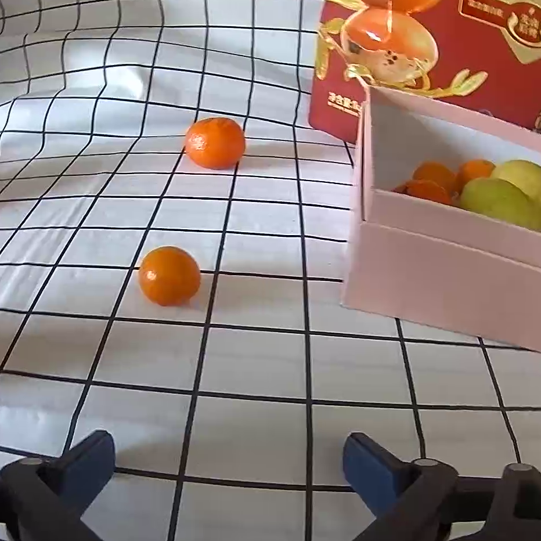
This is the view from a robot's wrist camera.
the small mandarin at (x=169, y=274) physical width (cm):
3
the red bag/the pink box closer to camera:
pink box
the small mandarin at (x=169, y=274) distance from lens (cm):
20
